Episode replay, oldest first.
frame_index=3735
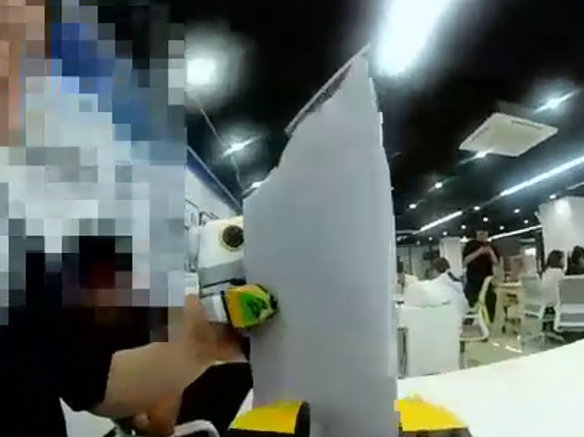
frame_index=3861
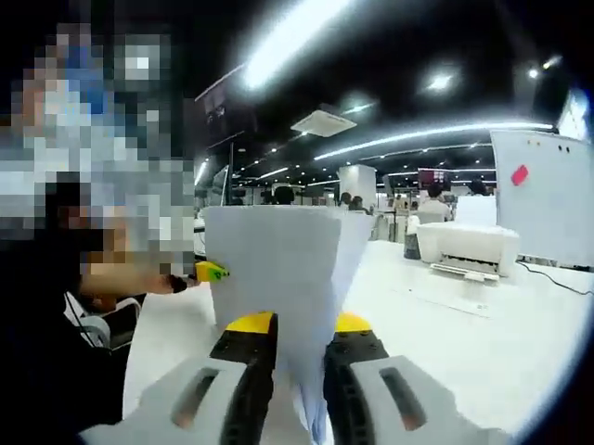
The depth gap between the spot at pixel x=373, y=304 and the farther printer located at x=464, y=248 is 0.4 feet.
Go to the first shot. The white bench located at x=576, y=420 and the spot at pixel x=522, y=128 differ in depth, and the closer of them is the white bench located at x=576, y=420.
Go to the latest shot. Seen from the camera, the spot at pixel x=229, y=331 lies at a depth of 0.3 feet.
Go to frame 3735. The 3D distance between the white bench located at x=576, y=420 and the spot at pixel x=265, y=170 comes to 14.8 feet.
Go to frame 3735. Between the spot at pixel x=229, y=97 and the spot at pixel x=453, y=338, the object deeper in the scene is the spot at pixel x=229, y=97.
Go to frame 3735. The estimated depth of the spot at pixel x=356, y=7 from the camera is 5.7 feet.
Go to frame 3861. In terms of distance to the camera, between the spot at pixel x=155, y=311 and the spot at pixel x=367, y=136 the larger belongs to the spot at pixel x=367, y=136.
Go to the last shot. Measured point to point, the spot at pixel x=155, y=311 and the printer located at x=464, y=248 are 2.9 feet apart.
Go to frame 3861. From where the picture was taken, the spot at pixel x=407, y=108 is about 8.0 feet away.
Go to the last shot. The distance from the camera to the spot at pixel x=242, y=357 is 0.2 feet.
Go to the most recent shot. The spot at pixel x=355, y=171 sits 17.7 feet from the camera.
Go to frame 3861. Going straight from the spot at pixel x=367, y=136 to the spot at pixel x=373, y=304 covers 13.5 feet.
